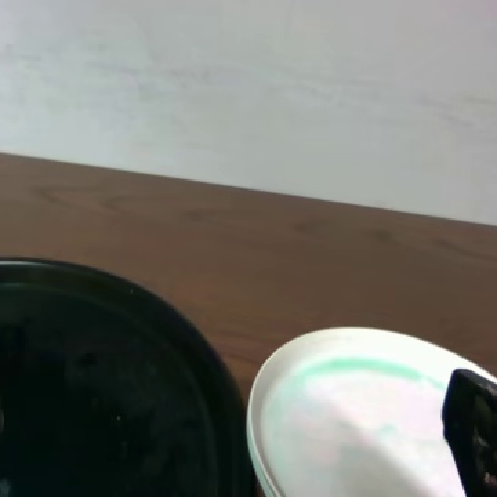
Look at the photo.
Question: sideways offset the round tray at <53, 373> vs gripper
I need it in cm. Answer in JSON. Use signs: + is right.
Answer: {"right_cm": -11.3}

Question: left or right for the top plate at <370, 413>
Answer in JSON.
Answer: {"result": "right"}

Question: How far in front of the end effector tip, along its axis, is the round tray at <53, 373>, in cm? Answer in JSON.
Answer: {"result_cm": 17.3}

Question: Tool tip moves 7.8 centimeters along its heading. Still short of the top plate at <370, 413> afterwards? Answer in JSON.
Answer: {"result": true}

